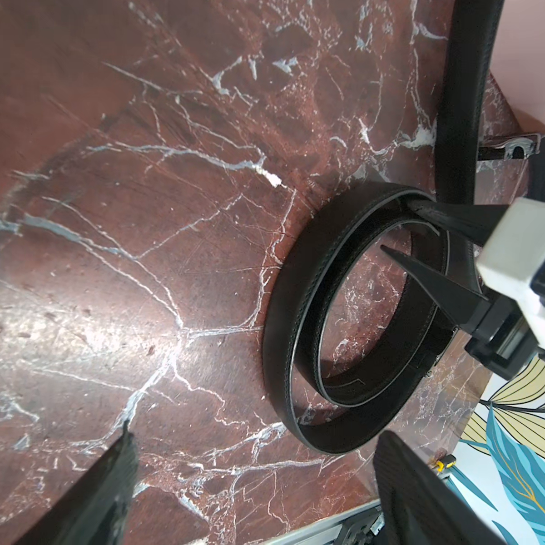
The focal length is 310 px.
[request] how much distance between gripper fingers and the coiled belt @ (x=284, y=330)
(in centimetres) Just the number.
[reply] 11.1
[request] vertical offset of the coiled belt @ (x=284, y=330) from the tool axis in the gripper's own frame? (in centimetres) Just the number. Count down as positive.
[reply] 3.8
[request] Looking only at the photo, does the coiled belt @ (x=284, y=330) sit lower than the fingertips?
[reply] no
